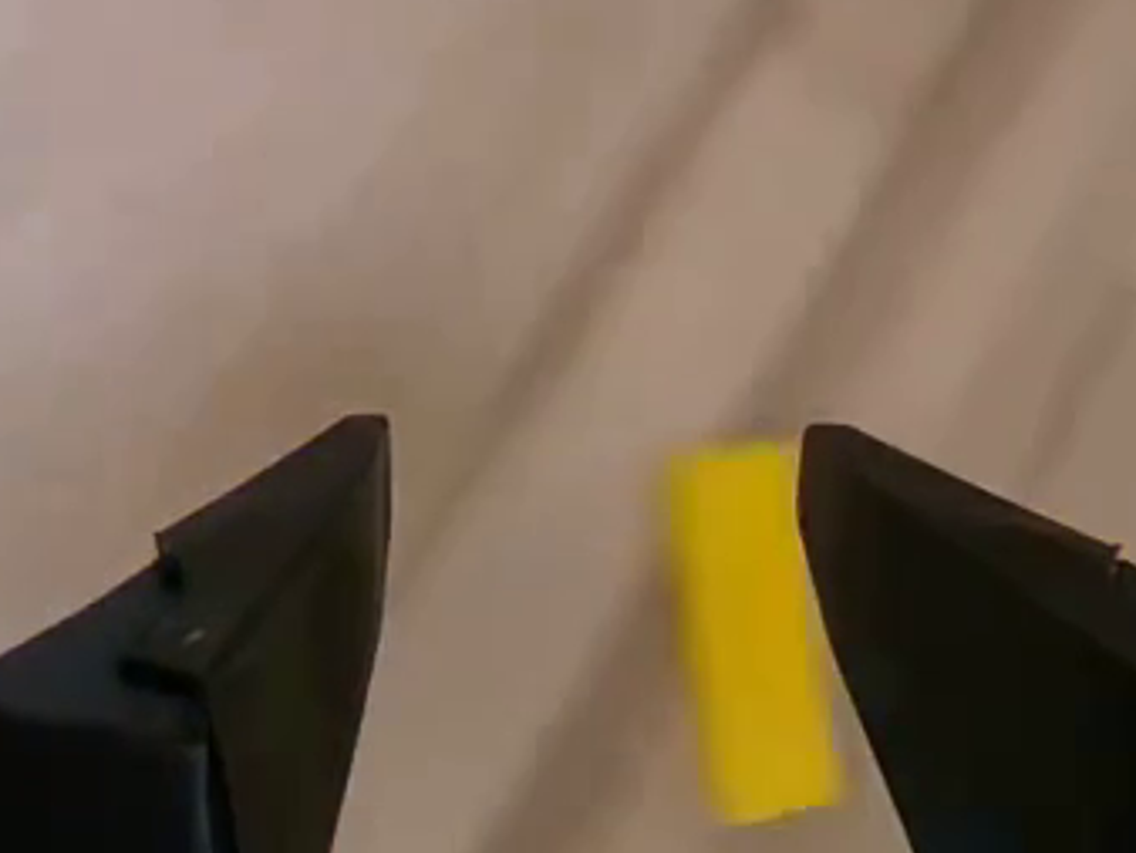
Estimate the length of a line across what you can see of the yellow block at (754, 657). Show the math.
Real size ≈ 7.6 cm
Edges: (722, 445), (778, 815)
Size in the image = √((778 − 722)² + (815 − 445)²) = 374 px
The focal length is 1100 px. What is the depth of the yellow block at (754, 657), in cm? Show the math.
Depth = focal length × real size / size in the image = 1100 × 7.6 / 374 = 22.4 cm
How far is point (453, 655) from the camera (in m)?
0.219
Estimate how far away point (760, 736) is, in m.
0.220
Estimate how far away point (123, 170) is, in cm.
20.3
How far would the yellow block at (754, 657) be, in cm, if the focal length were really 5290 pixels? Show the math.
Depth = focal length × real size / size in the image = 5290 × 7.6 / 374 = 107.5 cm
